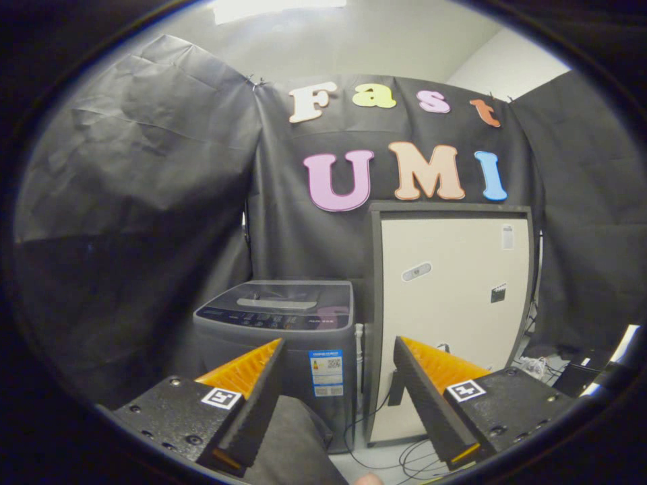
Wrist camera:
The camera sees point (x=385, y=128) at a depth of 0.618m.
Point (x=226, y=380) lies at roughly 0.082m from the camera.
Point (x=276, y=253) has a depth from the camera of 0.655m.
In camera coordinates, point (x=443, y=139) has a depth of 0.596m.
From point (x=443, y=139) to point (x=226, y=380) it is 0.843m.
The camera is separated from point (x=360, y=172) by 0.632m.
